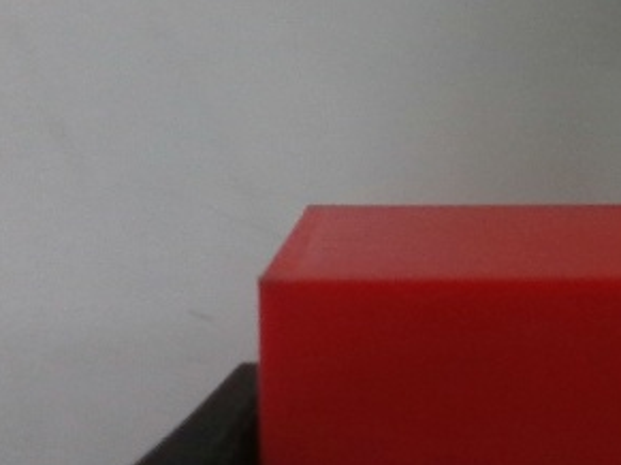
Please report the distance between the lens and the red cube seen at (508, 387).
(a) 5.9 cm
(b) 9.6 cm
(b) 9.6 cm
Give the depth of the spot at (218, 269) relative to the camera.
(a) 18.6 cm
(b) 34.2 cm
(a) 18.6 cm
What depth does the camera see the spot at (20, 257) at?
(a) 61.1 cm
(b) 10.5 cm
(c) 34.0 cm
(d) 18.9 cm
(d) 18.9 cm
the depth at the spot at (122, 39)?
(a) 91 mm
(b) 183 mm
(b) 183 mm
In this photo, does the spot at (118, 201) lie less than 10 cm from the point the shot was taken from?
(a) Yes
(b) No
(b) No
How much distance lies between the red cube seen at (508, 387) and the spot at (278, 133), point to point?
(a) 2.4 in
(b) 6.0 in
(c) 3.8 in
(c) 3.8 in
